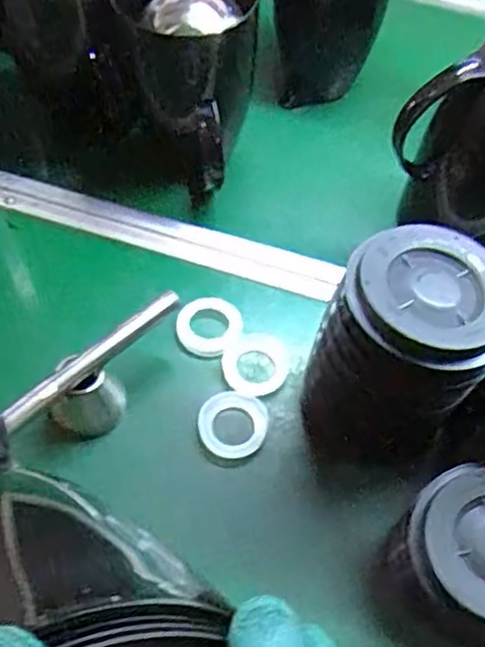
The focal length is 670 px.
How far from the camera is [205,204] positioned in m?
0.739

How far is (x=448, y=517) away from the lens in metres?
0.464

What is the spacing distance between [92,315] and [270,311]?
0.595 feet

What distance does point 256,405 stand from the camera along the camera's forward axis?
574mm

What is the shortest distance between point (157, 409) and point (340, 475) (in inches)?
6.51

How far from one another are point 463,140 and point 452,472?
304 millimetres

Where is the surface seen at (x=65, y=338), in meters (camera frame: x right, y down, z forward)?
(-0.179, 0.016, 0.685)

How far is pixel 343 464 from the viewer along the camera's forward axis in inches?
21.63

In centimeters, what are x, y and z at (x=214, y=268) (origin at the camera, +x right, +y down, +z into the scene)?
(-2.8, -5.4, 67.8)

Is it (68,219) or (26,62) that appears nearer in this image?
(68,219)

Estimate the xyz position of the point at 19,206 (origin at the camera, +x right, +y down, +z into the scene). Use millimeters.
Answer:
(-228, -118, 702)

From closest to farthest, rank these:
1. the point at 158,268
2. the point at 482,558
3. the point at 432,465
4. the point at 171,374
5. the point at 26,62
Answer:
1. the point at 482,558
2. the point at 432,465
3. the point at 171,374
4. the point at 158,268
5. the point at 26,62

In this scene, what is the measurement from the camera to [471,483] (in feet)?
1.572

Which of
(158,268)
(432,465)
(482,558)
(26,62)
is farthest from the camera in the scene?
(26,62)

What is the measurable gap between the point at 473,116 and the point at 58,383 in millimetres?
419

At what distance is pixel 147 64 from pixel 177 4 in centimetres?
5.8

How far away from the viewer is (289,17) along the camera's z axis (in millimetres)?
737

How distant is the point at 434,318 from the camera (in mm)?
450

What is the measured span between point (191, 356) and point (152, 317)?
0.222 ft

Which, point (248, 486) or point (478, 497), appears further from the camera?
point (248, 486)

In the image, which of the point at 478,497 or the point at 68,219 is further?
the point at 68,219

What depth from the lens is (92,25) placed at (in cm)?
70.3

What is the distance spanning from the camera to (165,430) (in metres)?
0.556
